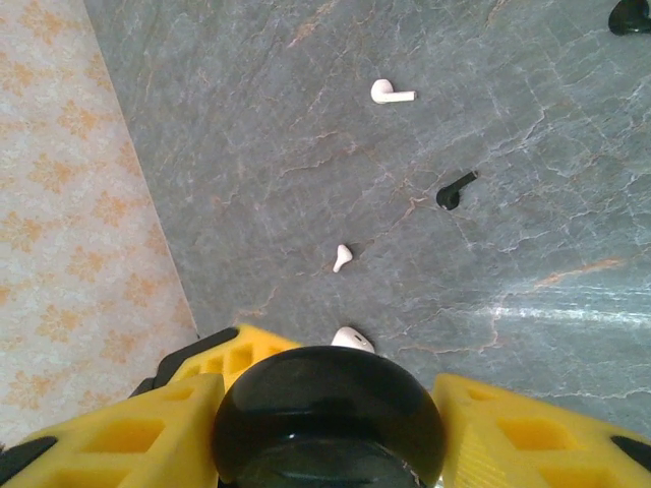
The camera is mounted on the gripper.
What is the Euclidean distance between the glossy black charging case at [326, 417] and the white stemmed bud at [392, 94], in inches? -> 9.8 in
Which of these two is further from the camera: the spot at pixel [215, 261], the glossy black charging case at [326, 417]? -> The spot at pixel [215, 261]
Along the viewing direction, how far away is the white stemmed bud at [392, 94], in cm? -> 27.8 cm
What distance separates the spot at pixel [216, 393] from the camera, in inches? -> 3.2 in
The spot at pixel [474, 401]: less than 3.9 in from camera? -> Yes
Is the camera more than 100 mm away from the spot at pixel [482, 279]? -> Yes
